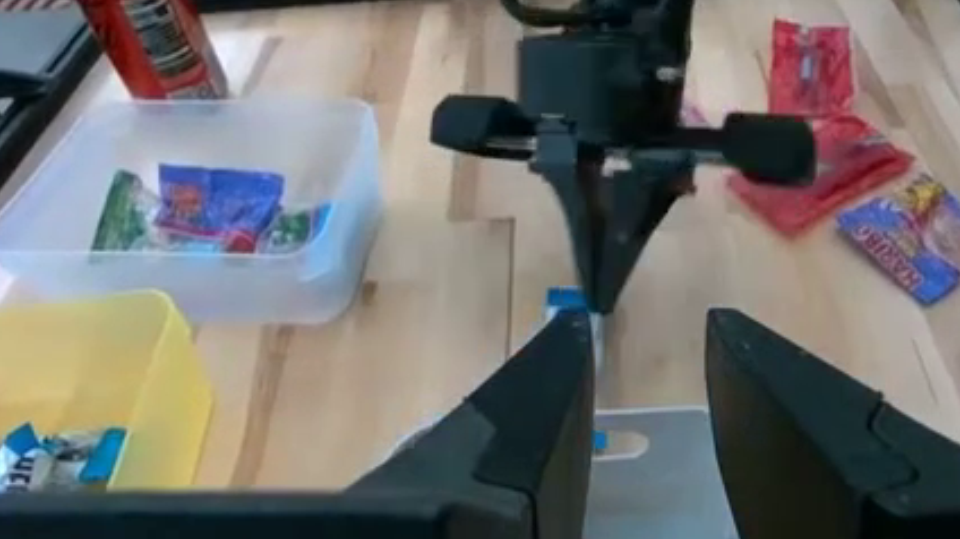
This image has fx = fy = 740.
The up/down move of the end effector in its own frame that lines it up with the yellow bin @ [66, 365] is 144 millimetres down.
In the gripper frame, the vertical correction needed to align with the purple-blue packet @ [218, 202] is 90 millimetres down.
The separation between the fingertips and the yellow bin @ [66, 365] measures 381 millimetres.
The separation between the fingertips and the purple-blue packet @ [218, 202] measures 404 millimetres.
